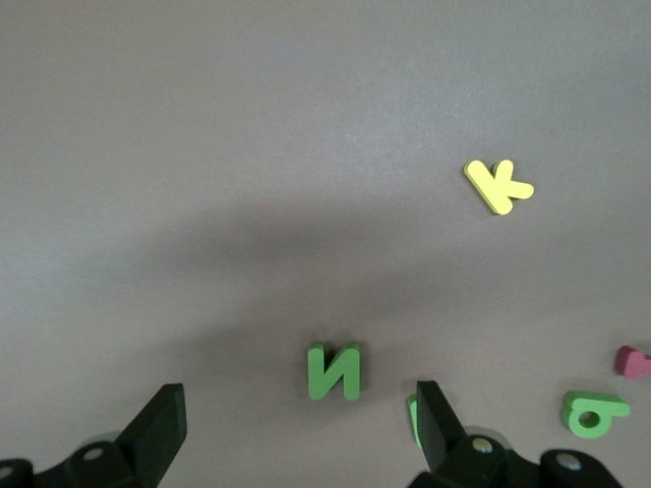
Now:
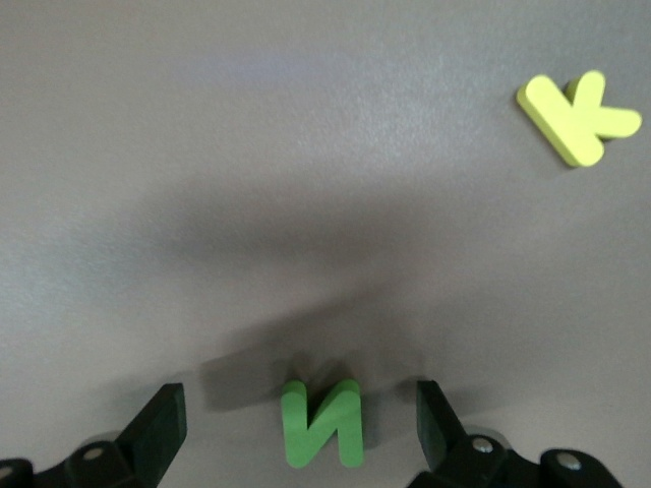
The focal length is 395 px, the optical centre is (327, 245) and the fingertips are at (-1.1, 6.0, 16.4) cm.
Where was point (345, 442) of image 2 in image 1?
[348, 383]
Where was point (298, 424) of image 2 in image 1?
[318, 370]
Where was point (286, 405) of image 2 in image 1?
[310, 356]
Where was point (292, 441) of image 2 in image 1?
[313, 381]
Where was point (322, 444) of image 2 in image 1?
[333, 384]
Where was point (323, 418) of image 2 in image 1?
[334, 367]
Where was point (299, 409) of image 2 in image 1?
[319, 360]
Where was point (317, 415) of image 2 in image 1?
[331, 364]
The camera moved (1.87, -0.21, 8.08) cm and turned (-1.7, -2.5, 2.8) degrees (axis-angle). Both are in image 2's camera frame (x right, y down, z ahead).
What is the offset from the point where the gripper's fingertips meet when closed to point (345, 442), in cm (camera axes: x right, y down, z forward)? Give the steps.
Match in image 1: (348, 383)
Lens distortion: small
Without the rotation = (348, 383) rotated by (1.7, 2.5, -2.8) degrees = (371, 369)
Disparity in y = 369 - 442 = -73 px
Pixels from centre = 369 - 245 = 124 px
Depth = (focal length * move down - pixels from centre * move ahead) / disparity = (395 * (-0.21) - 124 * 8.08) / (-73) = (-82.95 - 1001.92) / (-73) = -1084.87 / (-73) = 14.9 cm
Right of the camera = (x - centre x) * depth / focal length = (345 - 327) * 14.9 / 395 = 0.7 cm
Down from the camera = (y - centre y) * depth / focal length = (442 - 245) * 14.9 / 395 = 7.4 cm
Offset = (right, down, depth) - fingertips = (0.7, 7.4, 14.9) - (-1.1, 6.0, 16.4) = (1.8, 1.4, -1.5) cm
Between the fingers? maybe
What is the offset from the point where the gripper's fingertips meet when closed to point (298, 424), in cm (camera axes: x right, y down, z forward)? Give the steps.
Match in image 1: (318, 370)
Lens distortion: small
Without the rotation = (318, 370) rotated by (1.7, 2.5, -2.8) degrees = (341, 357)
Disparity in y = 357 - 424 = -67 px
Pixels from centre = 357 - 245 = 112 px
Depth = (focal length * move down - pixels from centre * move ahead) / disparity = (395 * (-0.21) - 112 * 8.08) / (-67) = (-82.95 - 904.96) / (-67) = -987.91 / (-67) = 14.7 cm
Right of the camera = (x - centre x) * depth / focal length = (298 - 327) * 14.7 / 395 = -1.1 cm
Down from the camera = (y - centre y) * depth / focal length = (424 - 245) * 14.7 / 395 = 6.7 cm
Offset = (right, down, depth) - fingertips = (-1.1, 6.7, 14.7) - (-1.1, 6.0, 16.4) = (0.0, 0.7, -1.7) cm
Between the fingers? yes
